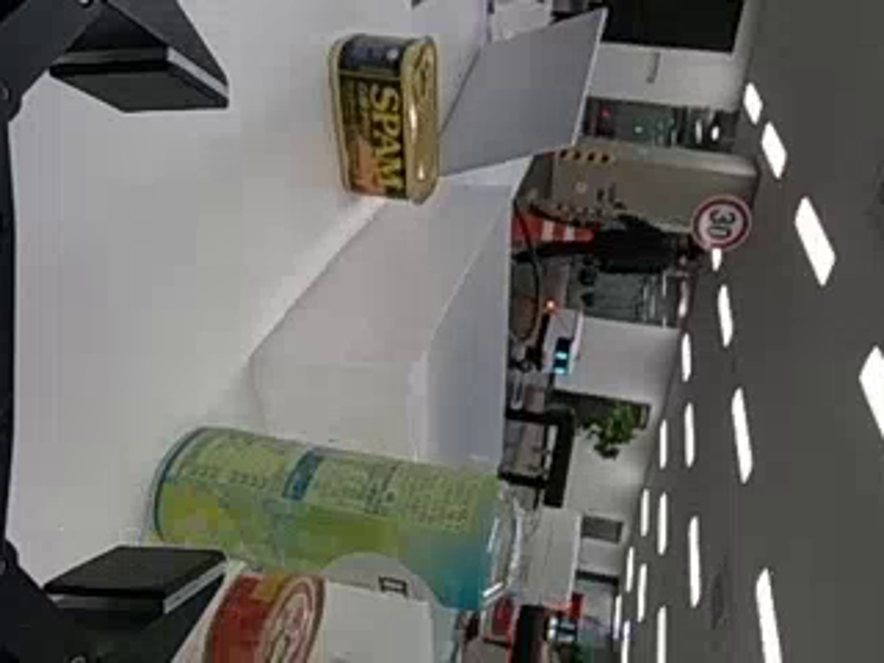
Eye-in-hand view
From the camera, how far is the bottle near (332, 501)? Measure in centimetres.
24.5 cm
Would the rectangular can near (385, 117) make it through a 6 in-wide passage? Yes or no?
Yes
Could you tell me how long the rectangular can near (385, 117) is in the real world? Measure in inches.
3.7 in
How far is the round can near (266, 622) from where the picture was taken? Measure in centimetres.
31.0 cm
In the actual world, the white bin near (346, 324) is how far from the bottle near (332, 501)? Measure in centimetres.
11.6 cm
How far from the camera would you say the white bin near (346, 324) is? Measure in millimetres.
332 mm
